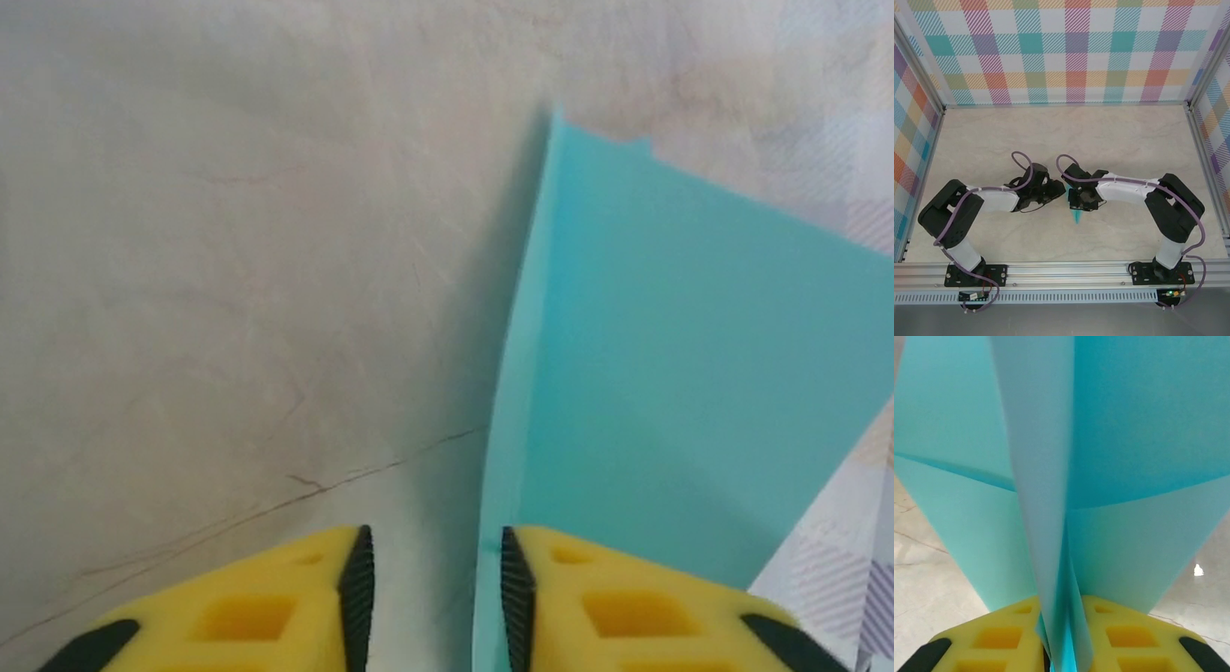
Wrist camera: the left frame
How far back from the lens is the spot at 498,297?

0.130 metres

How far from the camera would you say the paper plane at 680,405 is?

0.137 metres

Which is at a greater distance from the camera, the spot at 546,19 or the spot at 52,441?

the spot at 546,19

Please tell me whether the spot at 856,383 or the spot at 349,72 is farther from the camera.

the spot at 856,383

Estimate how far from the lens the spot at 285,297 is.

0.094 metres

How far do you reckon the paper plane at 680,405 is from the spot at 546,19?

0.093 metres

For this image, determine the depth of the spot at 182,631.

0.060 metres

